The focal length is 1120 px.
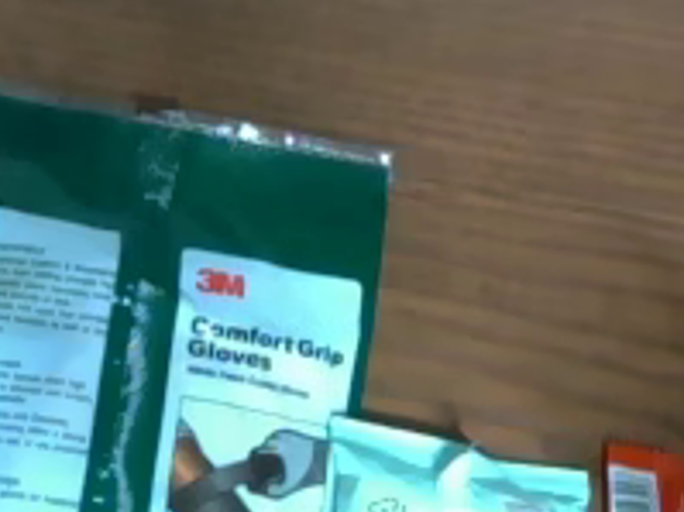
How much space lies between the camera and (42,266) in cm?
33.1

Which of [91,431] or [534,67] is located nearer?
[91,431]

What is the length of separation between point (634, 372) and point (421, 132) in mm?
106

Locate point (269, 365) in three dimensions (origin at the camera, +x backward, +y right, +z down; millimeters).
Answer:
(-344, -23, 34)

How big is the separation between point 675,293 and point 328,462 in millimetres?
139

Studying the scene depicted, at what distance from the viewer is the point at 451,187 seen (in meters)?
0.39

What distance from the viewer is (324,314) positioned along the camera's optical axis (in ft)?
1.17

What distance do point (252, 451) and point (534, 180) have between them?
0.14m

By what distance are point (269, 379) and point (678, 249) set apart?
0.15 metres

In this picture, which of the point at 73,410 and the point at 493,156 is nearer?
the point at 73,410

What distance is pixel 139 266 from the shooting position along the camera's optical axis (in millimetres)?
339

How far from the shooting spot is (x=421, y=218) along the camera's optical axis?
38.2 cm

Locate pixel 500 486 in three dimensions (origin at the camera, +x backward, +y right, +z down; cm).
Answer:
(-35.2, 4.6, 7.0)

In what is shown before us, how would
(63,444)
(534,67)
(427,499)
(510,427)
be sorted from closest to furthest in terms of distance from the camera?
1. (63,444)
2. (427,499)
3. (510,427)
4. (534,67)

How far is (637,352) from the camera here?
1.286ft

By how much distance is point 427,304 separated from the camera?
1.229 ft

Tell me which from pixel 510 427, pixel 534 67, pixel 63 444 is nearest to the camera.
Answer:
pixel 63 444

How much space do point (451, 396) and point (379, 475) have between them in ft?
0.15

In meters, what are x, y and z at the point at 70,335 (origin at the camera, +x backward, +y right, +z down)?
(-0.326, -0.081, 0.024)

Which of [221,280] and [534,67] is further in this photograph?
[534,67]

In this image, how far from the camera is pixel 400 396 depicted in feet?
1.19

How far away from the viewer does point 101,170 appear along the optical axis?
0.35 meters

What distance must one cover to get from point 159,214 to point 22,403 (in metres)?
0.07
